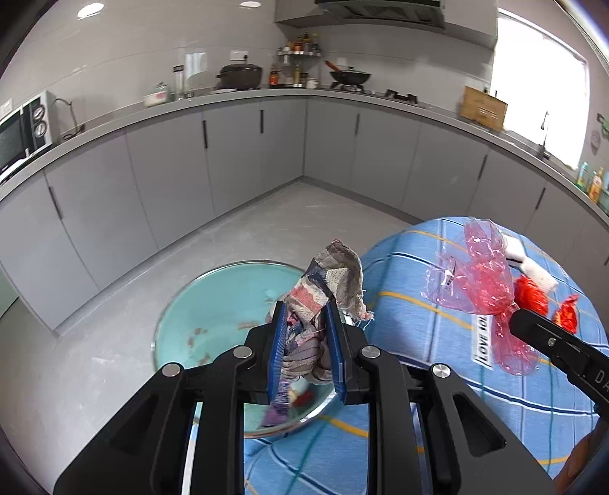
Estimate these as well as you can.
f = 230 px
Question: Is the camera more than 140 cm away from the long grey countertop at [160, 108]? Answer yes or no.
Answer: No

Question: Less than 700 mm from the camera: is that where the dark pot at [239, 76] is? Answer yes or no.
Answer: No

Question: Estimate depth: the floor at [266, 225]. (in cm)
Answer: ~142.6 cm

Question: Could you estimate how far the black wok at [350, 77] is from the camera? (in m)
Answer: ~1.324 m

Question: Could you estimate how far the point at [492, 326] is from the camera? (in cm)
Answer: ~22.5 cm

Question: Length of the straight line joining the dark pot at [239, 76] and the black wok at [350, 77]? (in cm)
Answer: ~77.2 cm

